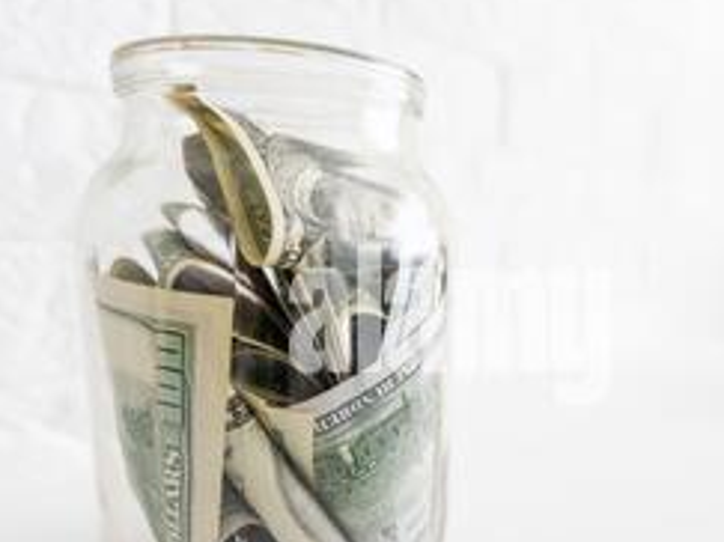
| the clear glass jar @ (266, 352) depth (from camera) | 17.3 centimeters. |
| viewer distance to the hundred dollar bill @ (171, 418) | 17.6 centimeters. |
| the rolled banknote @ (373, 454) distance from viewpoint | 18.5 centimeters. |
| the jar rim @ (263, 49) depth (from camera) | 18.5 centimeters. |
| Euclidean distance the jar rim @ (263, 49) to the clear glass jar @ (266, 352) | 7.4 centimeters. |
